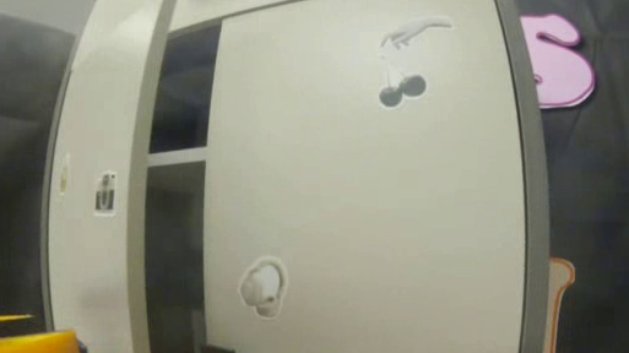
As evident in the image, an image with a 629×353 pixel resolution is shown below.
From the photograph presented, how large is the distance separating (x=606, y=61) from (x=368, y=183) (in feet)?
1.967

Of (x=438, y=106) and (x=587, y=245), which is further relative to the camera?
(x=587, y=245)

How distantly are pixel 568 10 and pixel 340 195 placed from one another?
2.270ft

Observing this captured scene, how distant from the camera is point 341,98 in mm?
294

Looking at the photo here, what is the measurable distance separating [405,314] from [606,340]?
1.666ft

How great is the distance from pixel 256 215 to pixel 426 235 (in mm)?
132

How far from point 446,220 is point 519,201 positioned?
0.164ft

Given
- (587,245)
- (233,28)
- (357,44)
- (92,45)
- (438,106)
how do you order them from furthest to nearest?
(587,245) → (92,45) → (233,28) → (357,44) → (438,106)

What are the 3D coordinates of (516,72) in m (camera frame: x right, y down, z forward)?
(0.138, -0.087, 0.242)

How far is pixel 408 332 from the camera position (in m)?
0.240

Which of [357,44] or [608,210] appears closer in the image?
[357,44]

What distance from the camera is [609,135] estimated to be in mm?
519

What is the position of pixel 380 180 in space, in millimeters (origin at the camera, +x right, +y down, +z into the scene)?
(46, 3, 269)

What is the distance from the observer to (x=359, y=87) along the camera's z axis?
29.0cm

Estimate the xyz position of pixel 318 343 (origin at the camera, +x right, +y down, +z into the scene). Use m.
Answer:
(0.001, 0.139, 0.265)

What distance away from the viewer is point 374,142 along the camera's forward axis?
0.276 meters

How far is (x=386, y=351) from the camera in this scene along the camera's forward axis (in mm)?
244

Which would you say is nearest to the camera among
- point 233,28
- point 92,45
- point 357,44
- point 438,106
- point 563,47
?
point 438,106

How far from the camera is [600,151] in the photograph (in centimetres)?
52.5

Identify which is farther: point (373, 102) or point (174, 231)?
point (174, 231)

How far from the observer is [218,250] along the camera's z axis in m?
0.314

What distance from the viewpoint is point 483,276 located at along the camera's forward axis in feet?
0.744

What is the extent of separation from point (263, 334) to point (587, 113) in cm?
62.4
